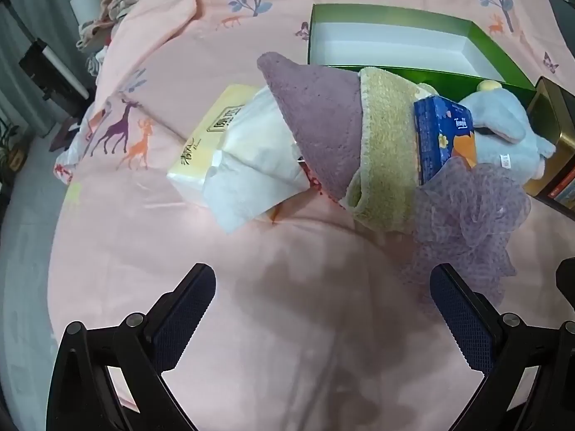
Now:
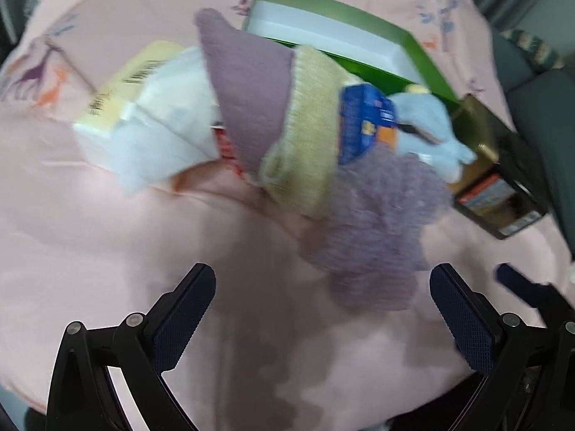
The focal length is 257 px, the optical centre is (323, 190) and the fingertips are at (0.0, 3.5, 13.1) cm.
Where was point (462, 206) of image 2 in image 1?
[552, 200]
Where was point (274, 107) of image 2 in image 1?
[349, 138]
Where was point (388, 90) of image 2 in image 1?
[460, 91]
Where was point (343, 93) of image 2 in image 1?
[414, 109]
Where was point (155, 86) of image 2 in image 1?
[237, 131]
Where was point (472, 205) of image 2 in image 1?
[561, 198]
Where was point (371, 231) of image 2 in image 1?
[452, 244]
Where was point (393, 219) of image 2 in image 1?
[471, 232]
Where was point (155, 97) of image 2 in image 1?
[240, 142]
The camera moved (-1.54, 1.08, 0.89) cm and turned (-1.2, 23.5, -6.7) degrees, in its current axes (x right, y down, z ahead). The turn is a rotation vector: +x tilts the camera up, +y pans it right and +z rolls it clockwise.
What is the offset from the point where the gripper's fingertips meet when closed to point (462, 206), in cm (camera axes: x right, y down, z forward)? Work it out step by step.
In image 1: (552, 200)
Lens distortion: too large to triangulate
Depth ~ 27.1 cm
Right of the camera ~ 16.3 cm
Down from the camera ~ 1.9 cm
Offset = (right, down, depth) - fingertips = (16.3, 1.9, 27.1) - (0.0, 3.5, 13.1) = (16.3, -1.6, 14.0) cm
Between the fingers? no
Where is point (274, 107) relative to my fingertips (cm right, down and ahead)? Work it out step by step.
In image 1: (349, 138)
Lens distortion: too large to triangulate
Depth ~ 14.0 cm
Right of the camera ~ -2.8 cm
Down from the camera ~ -4.8 cm
Offset = (right, down, depth) - fingertips = (-2.8, -4.8, 14.0) - (0.0, 3.5, 13.1) = (-2.8, -8.3, 0.9) cm
Between the fingers? no
